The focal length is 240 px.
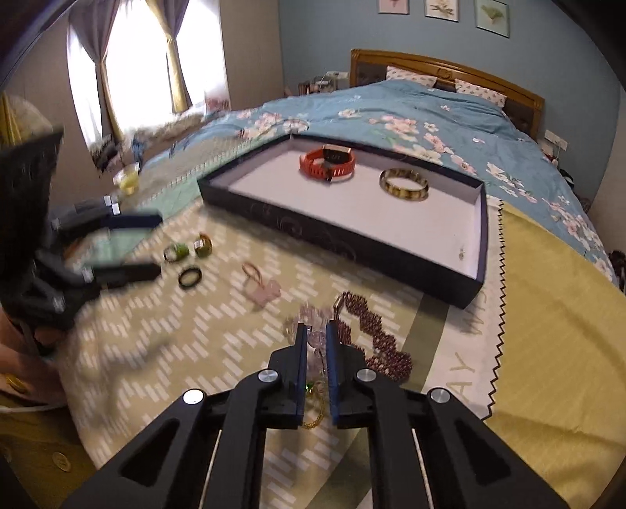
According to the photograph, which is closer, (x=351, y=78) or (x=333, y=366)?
(x=333, y=366)

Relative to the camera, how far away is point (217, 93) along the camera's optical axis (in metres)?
1.879

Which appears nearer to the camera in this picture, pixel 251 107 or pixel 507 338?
pixel 507 338

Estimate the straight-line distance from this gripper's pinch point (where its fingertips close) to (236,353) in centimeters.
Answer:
5.5

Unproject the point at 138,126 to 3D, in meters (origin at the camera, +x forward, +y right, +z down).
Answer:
(1.539, -1.710, -1.403)

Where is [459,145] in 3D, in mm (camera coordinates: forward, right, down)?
(659, 522, -451)

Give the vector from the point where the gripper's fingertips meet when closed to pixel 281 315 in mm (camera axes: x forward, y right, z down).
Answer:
(32, -23, -7)

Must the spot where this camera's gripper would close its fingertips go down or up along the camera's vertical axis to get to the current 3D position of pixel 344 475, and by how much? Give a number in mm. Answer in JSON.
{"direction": "down", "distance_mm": 70}

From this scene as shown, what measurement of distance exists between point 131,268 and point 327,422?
14.5 cm

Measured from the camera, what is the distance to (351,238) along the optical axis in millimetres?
173

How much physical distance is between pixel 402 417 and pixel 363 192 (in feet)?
0.788

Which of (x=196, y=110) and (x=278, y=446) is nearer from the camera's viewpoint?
(x=278, y=446)

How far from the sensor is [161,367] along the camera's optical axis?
132 millimetres

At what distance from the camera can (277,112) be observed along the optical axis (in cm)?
98.6

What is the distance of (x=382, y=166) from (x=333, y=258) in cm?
18.3

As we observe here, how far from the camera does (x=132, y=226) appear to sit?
0.538 feet

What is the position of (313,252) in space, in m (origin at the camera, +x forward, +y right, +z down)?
(0.199, -0.001, -0.016)

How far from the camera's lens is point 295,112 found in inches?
38.33

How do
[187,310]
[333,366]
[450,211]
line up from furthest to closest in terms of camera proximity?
[450,211] > [187,310] > [333,366]

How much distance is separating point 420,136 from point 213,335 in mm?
737

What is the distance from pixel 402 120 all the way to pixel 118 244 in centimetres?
84.7

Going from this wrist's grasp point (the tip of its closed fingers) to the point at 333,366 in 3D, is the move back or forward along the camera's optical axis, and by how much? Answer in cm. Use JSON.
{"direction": "back", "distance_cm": 4.3}

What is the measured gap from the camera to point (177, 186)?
0.994 feet

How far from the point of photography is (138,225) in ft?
0.546

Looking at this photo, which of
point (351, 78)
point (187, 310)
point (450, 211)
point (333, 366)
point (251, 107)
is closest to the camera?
point (333, 366)

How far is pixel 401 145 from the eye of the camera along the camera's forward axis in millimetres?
505

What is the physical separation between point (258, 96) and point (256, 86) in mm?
127
